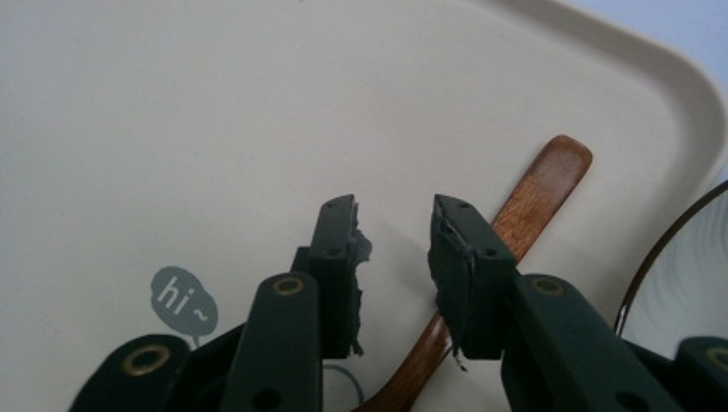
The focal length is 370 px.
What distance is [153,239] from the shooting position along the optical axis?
146 millimetres

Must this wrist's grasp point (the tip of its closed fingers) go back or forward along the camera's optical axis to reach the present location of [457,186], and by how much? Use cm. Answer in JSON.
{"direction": "forward", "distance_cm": 2.5}

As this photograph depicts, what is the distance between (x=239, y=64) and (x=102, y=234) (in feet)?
0.306

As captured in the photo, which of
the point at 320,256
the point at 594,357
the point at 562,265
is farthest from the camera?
the point at 562,265

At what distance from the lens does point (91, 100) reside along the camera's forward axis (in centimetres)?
17.6

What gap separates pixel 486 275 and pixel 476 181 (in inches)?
2.79

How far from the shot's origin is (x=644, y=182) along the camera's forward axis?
0.128 meters

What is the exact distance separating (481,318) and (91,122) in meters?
0.187

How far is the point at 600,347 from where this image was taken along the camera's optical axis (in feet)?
0.177

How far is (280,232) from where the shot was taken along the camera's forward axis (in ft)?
0.460

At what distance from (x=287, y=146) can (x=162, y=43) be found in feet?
0.304

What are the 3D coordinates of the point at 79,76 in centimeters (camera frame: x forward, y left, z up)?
(18.2, 13.9, 6.3)

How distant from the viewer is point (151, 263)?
5.62 inches

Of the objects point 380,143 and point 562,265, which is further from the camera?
point 380,143

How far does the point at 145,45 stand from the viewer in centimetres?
18.3

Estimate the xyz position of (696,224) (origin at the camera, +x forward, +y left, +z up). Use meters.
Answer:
(0.097, -0.087, -0.005)

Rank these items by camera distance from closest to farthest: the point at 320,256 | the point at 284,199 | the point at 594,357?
the point at 594,357
the point at 320,256
the point at 284,199

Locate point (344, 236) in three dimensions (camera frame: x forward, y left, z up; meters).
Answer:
(0.081, 0.004, -0.007)

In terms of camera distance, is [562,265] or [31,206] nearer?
[562,265]

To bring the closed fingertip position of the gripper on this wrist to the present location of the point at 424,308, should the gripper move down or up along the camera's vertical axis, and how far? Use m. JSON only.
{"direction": "down", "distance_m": 0.028}

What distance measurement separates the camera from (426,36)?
16.3 centimetres

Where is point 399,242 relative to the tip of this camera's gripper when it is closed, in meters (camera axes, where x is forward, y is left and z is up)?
(0.021, -0.004, -0.007)

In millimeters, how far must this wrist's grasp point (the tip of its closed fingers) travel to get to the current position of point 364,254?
21

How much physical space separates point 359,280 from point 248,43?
124mm

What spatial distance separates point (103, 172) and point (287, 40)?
10.0 centimetres

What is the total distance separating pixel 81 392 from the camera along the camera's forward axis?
4.9cm

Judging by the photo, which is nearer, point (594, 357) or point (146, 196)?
point (594, 357)
